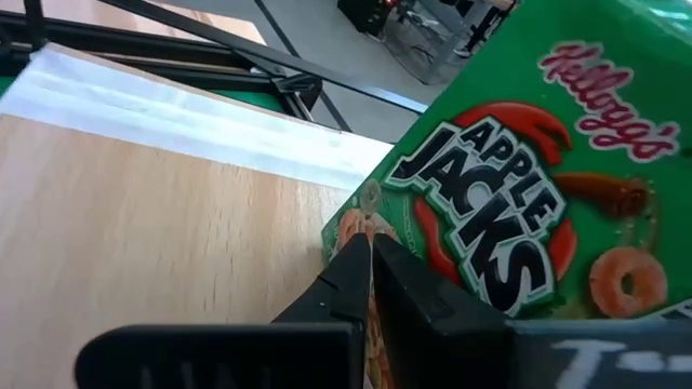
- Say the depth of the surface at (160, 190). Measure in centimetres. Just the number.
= 13.4
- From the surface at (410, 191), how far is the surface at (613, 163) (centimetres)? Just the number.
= 5.3
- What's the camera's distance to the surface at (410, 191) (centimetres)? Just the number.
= 11.0
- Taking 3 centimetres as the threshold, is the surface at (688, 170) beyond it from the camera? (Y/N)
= Y
